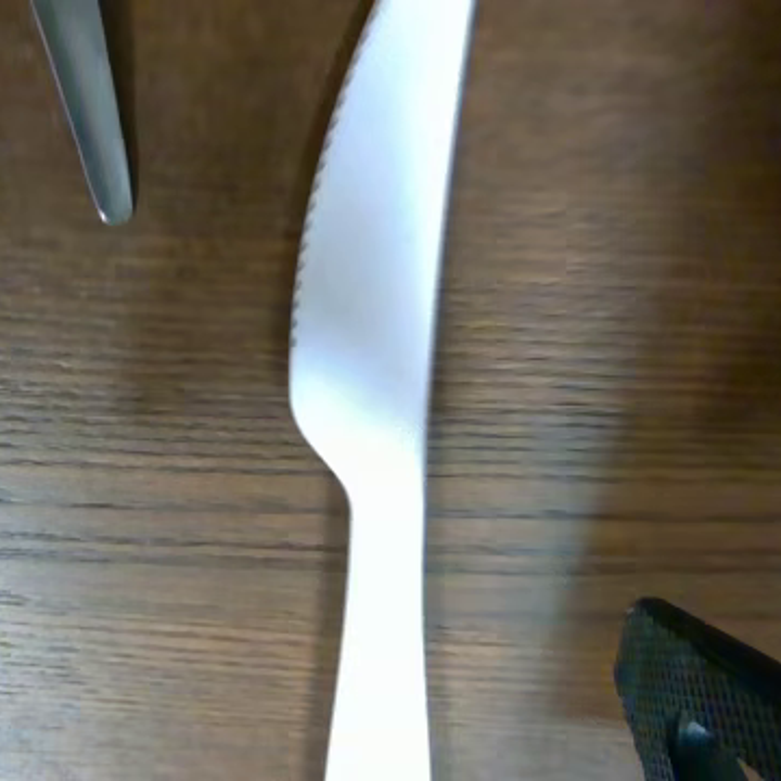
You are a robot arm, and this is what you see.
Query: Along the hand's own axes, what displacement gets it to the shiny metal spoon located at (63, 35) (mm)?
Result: About 32 mm to the left, 74 mm up and 43 mm forward.
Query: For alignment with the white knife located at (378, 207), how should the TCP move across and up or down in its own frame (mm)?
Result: The sideways and vertical offset from the gripper's axis to the white knife located at (378, 207) is 14 mm to the right and 50 mm up.
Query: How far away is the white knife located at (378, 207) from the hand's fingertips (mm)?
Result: About 65 mm.
